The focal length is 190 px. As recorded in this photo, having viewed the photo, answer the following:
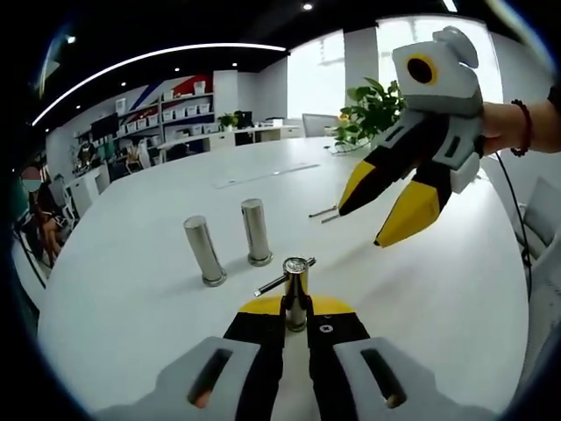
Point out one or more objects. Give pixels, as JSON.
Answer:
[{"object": "cotter pin", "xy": [270, 286]}]

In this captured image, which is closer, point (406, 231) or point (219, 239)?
point (406, 231)

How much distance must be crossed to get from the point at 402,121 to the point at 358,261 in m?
0.148

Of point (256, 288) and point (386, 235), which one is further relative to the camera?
point (256, 288)

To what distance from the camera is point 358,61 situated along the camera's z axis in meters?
2.017

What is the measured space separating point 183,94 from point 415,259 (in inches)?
225.86

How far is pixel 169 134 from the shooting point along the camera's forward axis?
3.721 metres

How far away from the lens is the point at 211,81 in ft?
12.989

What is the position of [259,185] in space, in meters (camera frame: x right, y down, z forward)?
(-0.066, -0.058, 0.380)

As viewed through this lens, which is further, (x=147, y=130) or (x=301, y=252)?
(x=147, y=130)

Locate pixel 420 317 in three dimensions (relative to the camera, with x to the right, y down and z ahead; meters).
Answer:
(0.111, 0.089, 0.112)

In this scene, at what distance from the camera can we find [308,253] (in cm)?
19.8

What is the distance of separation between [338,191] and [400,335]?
11.09 inches

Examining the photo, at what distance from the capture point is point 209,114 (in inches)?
165.56

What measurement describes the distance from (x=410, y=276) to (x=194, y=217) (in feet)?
0.695

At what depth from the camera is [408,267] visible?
0.545ft

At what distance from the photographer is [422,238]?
0.209 meters

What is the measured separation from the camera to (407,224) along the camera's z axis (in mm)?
94
